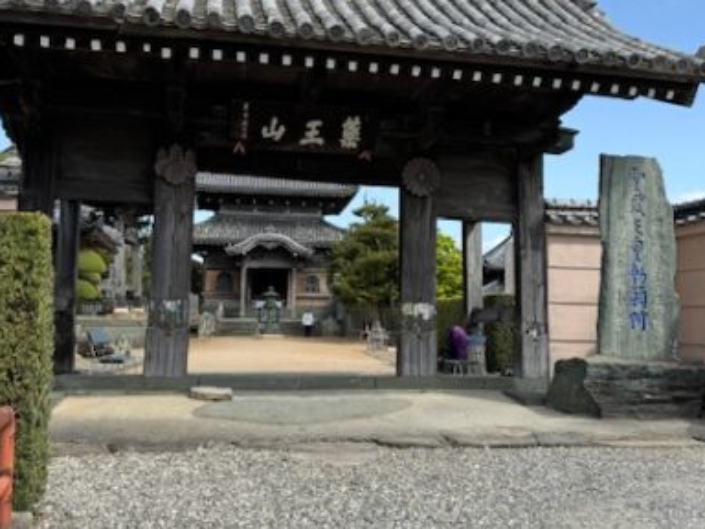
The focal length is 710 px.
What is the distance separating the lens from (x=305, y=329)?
107 feet

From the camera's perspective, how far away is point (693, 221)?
28.6 feet

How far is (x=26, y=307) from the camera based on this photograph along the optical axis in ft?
12.1

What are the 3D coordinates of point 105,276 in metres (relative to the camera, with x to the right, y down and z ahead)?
(-11.21, 0.53, 32.77)

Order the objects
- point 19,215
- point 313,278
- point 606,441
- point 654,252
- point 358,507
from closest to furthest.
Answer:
point 19,215 → point 358,507 → point 606,441 → point 654,252 → point 313,278

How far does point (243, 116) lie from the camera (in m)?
7.85

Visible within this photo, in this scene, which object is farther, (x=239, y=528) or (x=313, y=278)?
(x=313, y=278)

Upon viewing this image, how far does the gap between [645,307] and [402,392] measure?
2.83 m

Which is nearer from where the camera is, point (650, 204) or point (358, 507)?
point (358, 507)

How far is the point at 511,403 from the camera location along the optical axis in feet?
25.7

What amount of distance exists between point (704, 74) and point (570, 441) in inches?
154

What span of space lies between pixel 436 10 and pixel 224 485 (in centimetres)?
600

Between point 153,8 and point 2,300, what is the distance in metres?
3.27

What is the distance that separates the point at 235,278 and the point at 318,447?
98.4 feet

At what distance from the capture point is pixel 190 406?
706 cm

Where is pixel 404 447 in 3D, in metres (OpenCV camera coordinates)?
(0.43, 1.48, 5.83)

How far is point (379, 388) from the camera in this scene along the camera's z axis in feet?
27.4

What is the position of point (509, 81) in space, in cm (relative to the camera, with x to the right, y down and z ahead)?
(158, -184, 708)

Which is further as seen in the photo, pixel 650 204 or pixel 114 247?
pixel 114 247

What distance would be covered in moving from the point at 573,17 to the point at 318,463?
6674mm

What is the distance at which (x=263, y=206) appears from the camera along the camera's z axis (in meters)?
34.6

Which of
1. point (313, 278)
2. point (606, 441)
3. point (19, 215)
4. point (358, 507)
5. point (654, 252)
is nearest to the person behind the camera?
point (19, 215)

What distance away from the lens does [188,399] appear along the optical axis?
7.50 metres
